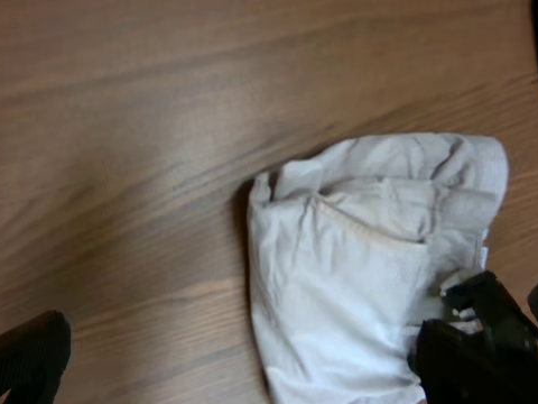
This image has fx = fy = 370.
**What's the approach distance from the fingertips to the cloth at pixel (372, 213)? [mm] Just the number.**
244

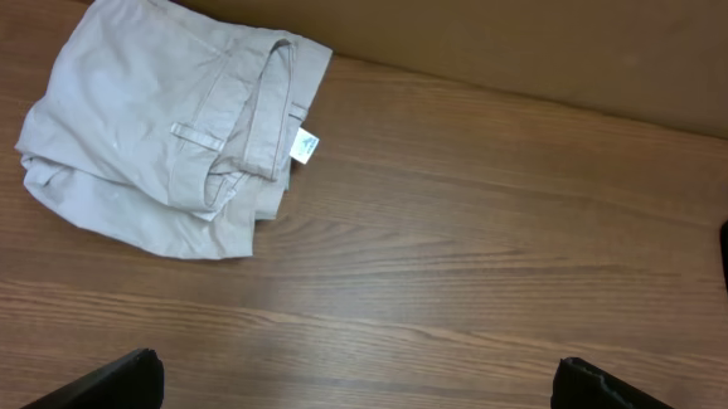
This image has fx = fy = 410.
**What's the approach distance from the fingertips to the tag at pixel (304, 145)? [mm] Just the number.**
416

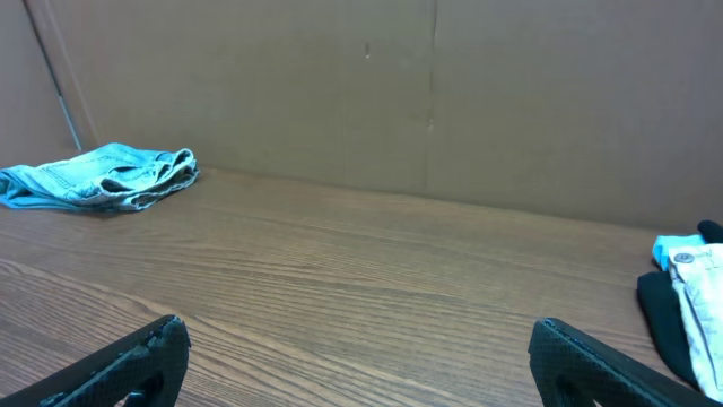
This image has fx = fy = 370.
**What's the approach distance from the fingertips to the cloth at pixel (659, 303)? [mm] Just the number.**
222

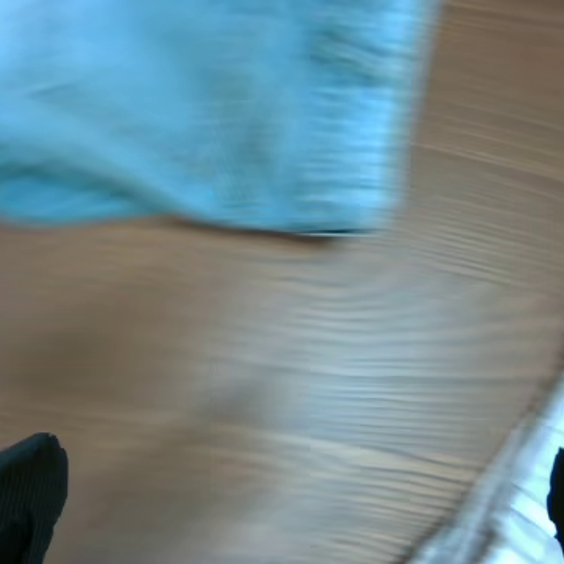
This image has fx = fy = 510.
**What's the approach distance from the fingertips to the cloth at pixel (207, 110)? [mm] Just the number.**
250

